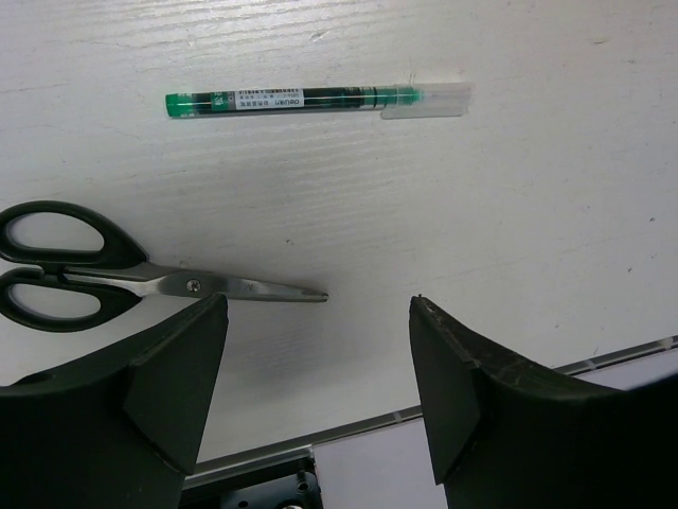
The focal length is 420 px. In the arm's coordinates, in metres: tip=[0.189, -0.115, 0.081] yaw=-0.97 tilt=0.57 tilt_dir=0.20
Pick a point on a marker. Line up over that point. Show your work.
Marker: at (436, 100)
Where the gripper would land: (287, 242)
Error right in the picture ≈ 0.077 m
Error up in the picture ≈ 0.070 m
Picture right, in the arm's axes = (cos(yaw), sin(yaw)) = (cos(-0.97), sin(-0.97)) = (0.565, -0.825)
Picture up, in the arm's axes = (-sin(yaw), cos(yaw)) = (0.825, 0.565)
Move = error right × picture right + error up × picture up = 0.077 × (0.565, -0.825) + 0.070 × (0.825, 0.565) = (0.101, -0.024) m
New position = tip + move = (0.189, -0.115) + (0.101, -0.024) = (0.290, -0.139) m
Length of the move = √(0.101² + (-0.024)²) = 0.104 m
Lined up before the move (within 0.02 m)? 0.104 ≥ 0.02, so no
